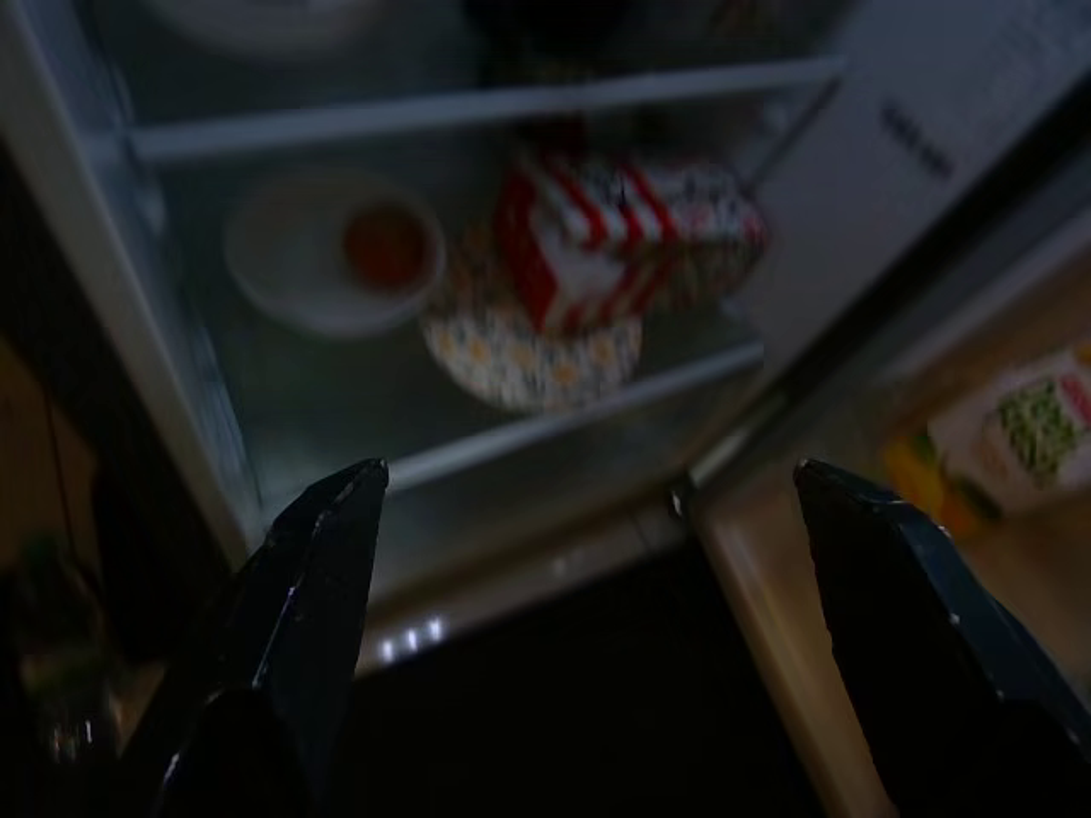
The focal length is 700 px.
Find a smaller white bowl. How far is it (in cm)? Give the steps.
Location: (331, 253)
Opposite edges: (224, 255), (445, 255)
Apparent span = 445 - 224 = 221 px
True span ~ 15.2 cm
Depth = focal length * true span / apparent span = 700 * 15.2 / 221 = 48.1 cm
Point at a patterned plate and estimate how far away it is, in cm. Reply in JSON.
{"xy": [529, 350], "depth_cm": 55.0}
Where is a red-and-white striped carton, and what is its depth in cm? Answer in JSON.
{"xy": [616, 229], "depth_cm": 48.7}
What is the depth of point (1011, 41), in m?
0.390
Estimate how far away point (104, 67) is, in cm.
29.1
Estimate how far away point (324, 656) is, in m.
0.079
